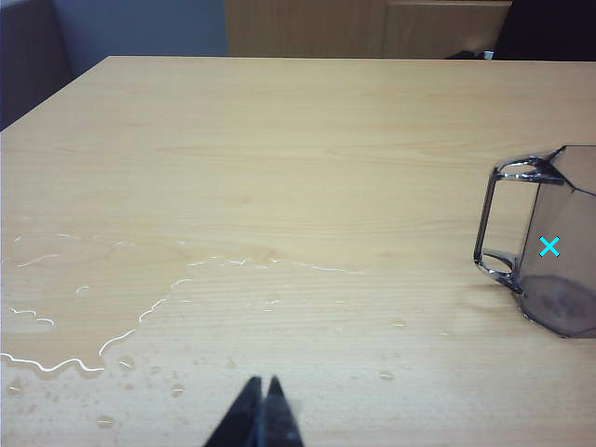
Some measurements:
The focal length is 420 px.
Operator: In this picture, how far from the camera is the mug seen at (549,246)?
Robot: approximately 25.0 centimetres
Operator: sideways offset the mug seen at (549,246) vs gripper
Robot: right 15.1 centimetres
